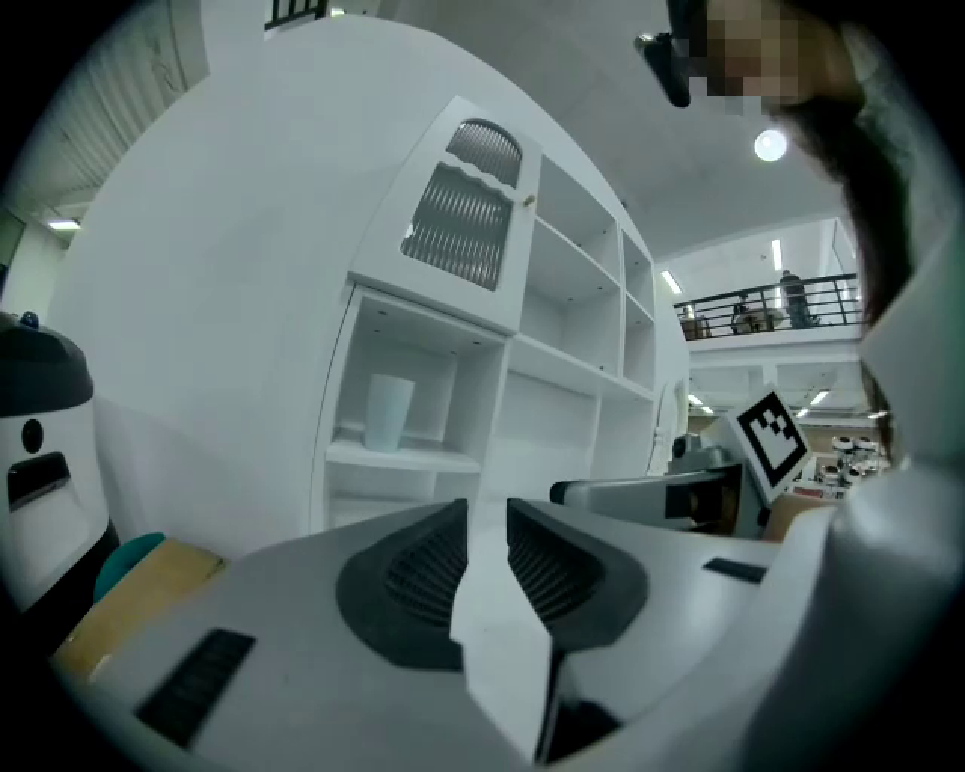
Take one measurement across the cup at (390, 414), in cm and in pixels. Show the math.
Real size ≈ 6.4 cm
Opposite edges: (367, 409), (407, 419)
Apparent size = √((407 − 367)² + (419 − 409)²) = 41 px
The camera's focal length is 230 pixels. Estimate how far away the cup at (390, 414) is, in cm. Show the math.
Depth = focal length × real size ÷ apparent size = 230 × 6.4 ÷ 41 = 35.9 cm
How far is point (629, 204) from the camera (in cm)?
356.4
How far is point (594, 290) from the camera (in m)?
0.689
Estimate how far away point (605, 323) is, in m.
0.671
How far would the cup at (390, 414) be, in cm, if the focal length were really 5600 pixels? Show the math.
Depth = focal length × real size ÷ apparent size = 5600 × 6.4 ÷ 41 = 874.1 cm
